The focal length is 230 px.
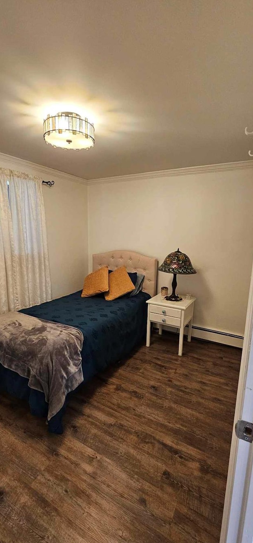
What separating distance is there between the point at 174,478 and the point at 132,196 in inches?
126

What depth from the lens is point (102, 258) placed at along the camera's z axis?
3803 mm

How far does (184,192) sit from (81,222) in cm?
175

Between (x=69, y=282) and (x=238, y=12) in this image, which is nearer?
(x=238, y=12)

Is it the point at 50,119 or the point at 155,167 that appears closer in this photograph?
the point at 50,119

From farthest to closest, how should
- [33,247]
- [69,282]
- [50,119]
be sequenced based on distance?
[69,282] > [33,247] > [50,119]

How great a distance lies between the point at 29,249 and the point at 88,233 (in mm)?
1263

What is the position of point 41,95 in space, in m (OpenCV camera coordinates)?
(-0.54, -1.12, 1.47)

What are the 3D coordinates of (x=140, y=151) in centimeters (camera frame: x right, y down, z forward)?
(15, -128, 245)

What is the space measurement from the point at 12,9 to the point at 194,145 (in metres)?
1.76

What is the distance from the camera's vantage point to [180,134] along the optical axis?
199cm

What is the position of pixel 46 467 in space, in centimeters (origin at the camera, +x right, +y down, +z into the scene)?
(-51, 124, 145)

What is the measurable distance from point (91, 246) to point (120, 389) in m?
2.51

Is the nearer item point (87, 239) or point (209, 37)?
point (209, 37)

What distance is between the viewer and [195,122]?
5.79 feet

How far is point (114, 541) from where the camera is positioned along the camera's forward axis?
1110 millimetres

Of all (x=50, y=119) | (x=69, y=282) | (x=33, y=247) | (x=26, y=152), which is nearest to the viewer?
(x=50, y=119)

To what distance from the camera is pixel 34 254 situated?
3.04m

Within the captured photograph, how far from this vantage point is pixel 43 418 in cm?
185

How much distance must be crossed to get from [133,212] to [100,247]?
2.83ft

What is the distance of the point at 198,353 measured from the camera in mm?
2875

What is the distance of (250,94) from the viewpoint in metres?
1.39

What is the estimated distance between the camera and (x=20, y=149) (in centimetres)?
249
